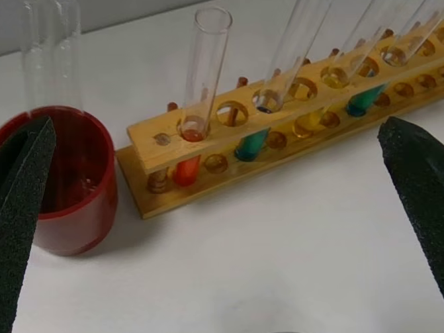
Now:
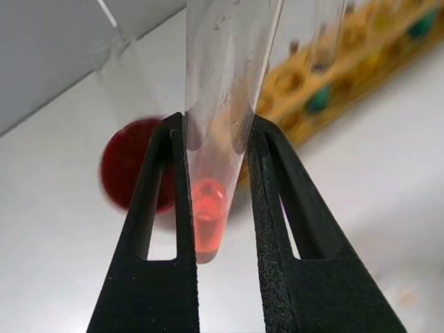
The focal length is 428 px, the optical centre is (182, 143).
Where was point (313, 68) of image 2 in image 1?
[259, 108]
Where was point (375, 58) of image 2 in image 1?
[315, 122]
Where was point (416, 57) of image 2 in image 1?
[349, 134]
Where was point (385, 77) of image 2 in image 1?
[317, 145]
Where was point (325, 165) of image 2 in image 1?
[241, 219]
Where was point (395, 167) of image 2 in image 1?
[310, 239]
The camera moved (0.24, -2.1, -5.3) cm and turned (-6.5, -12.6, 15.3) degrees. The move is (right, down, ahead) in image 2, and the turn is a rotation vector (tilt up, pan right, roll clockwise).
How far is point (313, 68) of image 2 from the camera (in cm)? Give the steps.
Same point in image 1: (259, 108)
Lens distortion: small
Without the rotation = (259, 108) rotated by (6.5, 12.6, -15.3) degrees = (343, 21)
Shift in y = 21 - 68 = -47 px
Pixels from centre = 21 - 143 = -122 px
Depth = (focal length * move down - pixels from centre * move ahead) / shift = (428 * (-2.1) - (-122) * (-5.3)) / (-47) = (-898.8 - 646.6) / (-47) = -1545.4 / (-47) = 32.9 cm
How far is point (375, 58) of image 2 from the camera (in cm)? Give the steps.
Same point in image 1: (315, 122)
Lens distortion: small
Without the rotation = (315, 122) rotated by (6.5, 12.6, -15.3) degrees = (411, 16)
Shift in y = 16 - 58 = -42 px
Pixels from centre = 16 - 143 = -127 px
Depth = (focal length * move down - pixels from centre * move ahead) / shift = (428 * (-2.1) - (-127) * (-5.3)) / (-42) = (-898.8 - 673.1) / (-42) = -1571.9 / (-42) = 37.4 cm
